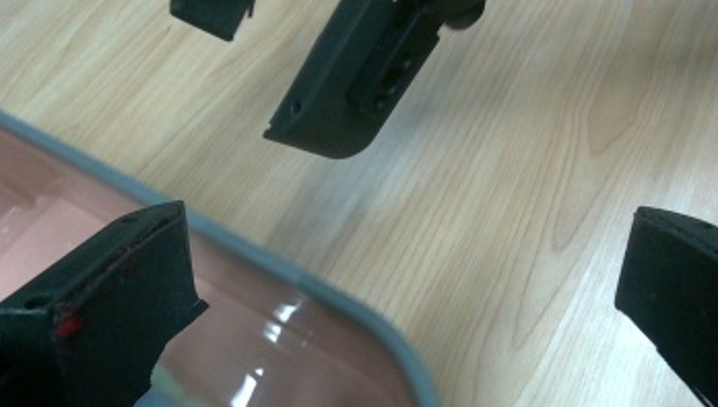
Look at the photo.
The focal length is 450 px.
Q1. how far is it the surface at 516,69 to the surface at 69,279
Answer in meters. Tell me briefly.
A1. Just about 0.25 m.

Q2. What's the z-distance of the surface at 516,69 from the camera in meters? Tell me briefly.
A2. About 0.26 m.

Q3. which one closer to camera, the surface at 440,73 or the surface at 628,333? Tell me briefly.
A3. The closer one is the surface at 628,333.

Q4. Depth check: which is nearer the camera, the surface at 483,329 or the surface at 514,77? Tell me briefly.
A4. The surface at 483,329 is closer.

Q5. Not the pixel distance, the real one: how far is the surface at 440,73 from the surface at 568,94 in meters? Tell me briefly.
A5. Straight line: 0.07 m.

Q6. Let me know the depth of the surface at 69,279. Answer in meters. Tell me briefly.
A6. About 0.06 m.

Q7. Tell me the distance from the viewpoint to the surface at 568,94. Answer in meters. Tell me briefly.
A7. Roughly 0.25 m.

